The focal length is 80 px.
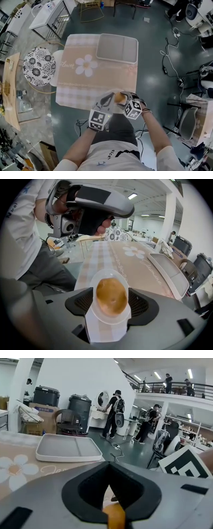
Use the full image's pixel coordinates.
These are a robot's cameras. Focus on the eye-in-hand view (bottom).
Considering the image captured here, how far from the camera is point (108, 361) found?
6.353 feet

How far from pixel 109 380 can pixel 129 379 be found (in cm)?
319.8

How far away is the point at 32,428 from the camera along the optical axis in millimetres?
1252

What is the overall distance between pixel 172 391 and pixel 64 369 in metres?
5.632

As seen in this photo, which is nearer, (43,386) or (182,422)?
(43,386)

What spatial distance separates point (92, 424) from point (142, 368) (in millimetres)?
6084

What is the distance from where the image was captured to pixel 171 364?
266.1cm

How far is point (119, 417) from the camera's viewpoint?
2252 mm

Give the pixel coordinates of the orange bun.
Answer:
(116, 520)

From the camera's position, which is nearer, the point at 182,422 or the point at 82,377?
the point at 82,377

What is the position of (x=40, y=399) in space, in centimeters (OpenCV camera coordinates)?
(-131.8, -79.2, 119.7)

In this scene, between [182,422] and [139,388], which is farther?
[139,388]

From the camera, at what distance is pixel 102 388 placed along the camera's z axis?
2350 millimetres

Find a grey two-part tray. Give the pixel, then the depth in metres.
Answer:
(70, 448), 0.409 metres

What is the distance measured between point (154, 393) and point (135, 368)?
10.741 feet

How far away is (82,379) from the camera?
1.907m

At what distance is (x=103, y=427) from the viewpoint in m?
3.105

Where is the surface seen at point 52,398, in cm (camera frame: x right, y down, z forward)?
(-112.6, -86.1, 131.2)

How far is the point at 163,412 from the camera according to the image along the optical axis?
364.7cm
